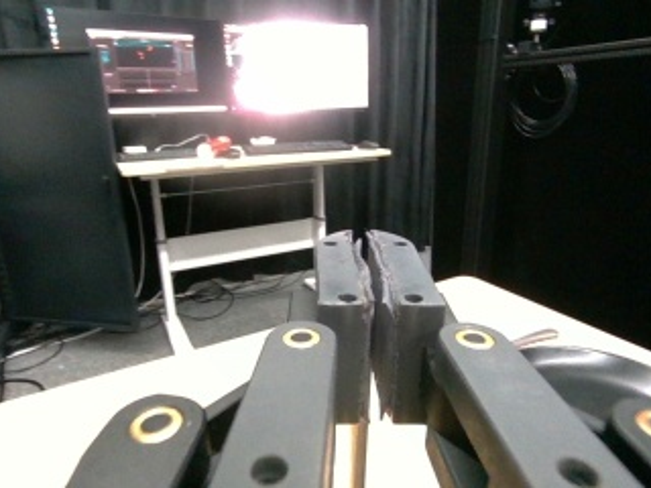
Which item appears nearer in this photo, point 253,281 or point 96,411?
point 96,411

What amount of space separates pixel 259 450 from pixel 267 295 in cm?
218.1

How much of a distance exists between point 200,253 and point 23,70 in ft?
2.945

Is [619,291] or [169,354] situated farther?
[169,354]

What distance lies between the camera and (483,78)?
148.9cm

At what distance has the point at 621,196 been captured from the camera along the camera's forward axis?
1.283 m

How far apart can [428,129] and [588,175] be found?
1.385 m

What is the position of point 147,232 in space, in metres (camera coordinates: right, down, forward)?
(-0.787, -0.049, 1.936)

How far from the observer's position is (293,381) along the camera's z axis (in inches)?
2.42

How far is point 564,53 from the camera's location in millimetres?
1299

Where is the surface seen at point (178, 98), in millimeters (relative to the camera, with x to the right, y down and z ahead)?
(-575, -567, 1709)

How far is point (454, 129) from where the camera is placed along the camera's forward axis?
1.533 m

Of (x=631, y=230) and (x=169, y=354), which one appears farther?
(x=169, y=354)

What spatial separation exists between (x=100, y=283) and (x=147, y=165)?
1.714ft

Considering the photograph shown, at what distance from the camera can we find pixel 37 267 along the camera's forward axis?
65.38 inches

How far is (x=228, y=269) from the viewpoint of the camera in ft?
7.659

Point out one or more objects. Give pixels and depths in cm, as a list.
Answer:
- dark plate (627, 383): 46.2 cm

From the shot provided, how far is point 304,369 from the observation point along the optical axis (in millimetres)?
64
